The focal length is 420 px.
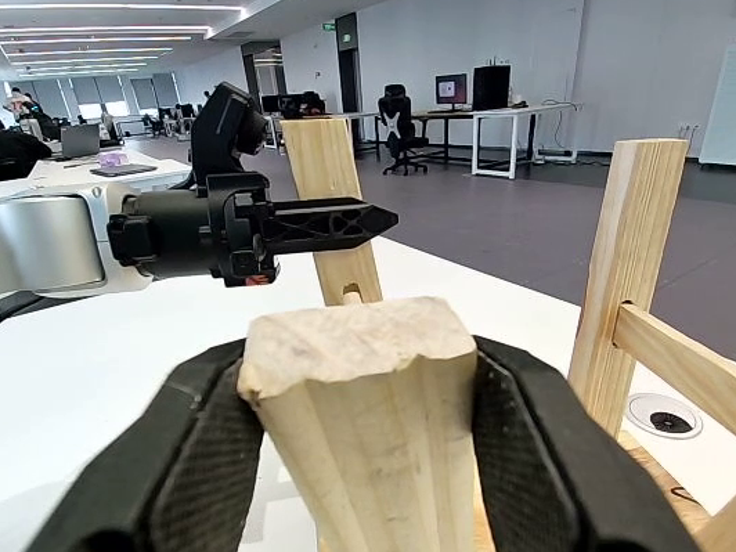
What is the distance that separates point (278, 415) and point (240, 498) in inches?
0.65

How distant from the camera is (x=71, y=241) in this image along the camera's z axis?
219 millimetres

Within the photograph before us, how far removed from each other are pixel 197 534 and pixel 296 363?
32 millimetres

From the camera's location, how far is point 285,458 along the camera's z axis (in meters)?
0.085

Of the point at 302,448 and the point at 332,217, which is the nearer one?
the point at 302,448

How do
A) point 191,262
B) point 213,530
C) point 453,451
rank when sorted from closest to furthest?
point 213,530
point 453,451
point 191,262

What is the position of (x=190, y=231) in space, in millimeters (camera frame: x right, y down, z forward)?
(-95, -23, 228)

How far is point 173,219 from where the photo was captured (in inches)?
9.00

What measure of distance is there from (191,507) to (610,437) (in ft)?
0.203

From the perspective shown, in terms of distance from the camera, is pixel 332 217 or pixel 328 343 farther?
pixel 332 217

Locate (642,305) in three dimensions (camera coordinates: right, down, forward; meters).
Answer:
(0.146, 0.016, 0.221)

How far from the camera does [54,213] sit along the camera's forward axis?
0.214 metres

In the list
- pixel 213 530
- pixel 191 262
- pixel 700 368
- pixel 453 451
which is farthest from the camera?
pixel 191 262

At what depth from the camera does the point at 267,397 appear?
0.075m

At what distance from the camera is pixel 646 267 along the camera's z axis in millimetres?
215

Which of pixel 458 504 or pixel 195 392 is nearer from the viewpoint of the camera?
pixel 195 392

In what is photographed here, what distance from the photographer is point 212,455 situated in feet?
0.213

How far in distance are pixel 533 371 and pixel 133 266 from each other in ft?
0.733

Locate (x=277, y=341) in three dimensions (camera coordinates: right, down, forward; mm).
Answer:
(-18, 13, 85)

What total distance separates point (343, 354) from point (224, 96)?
194 millimetres

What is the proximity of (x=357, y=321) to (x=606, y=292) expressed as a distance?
0.178 meters

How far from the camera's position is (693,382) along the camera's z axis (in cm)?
17.8

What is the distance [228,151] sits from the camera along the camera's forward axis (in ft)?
0.768
